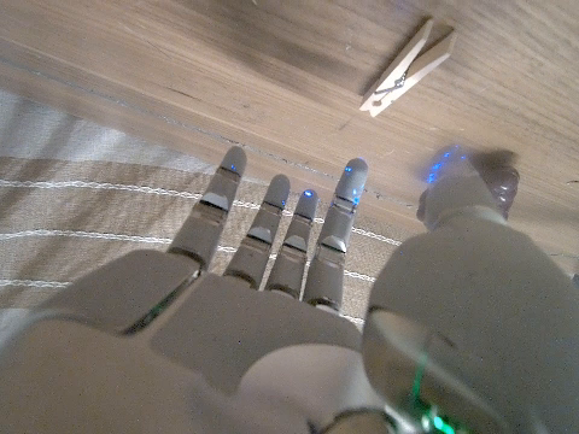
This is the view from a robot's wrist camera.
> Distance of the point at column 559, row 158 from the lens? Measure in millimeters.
Around 182 millimeters
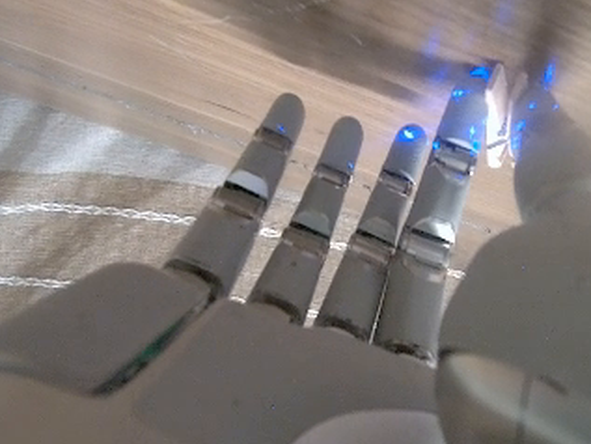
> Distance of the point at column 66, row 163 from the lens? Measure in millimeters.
Around 687 millimeters
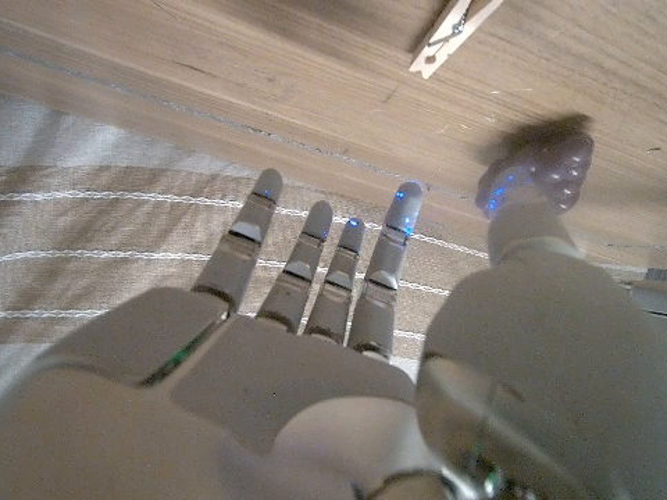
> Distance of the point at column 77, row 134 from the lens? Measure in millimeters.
Around 596 millimeters
